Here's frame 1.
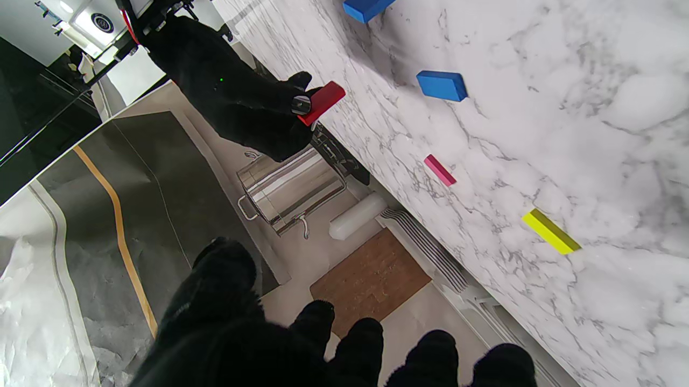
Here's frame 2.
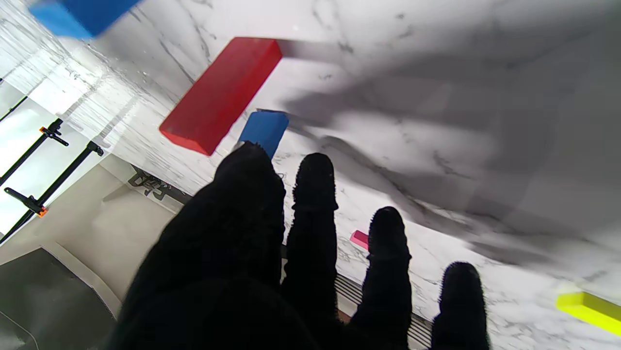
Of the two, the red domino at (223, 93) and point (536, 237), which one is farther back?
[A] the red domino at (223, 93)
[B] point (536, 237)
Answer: B
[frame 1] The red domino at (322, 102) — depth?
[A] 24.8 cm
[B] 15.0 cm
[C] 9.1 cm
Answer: A
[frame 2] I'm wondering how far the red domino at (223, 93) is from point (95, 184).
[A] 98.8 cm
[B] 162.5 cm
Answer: A
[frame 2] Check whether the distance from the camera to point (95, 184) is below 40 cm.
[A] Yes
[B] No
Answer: B
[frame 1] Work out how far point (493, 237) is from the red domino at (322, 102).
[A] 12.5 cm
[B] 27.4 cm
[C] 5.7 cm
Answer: B
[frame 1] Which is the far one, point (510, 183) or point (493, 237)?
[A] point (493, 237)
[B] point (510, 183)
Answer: A
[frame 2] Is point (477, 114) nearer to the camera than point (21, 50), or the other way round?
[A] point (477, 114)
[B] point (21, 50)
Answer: A
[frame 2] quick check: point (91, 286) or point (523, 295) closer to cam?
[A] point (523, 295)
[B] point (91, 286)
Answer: A
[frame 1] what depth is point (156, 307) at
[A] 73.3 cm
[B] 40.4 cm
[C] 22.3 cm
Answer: A
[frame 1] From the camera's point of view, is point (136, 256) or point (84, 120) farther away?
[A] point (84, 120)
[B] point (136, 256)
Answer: A
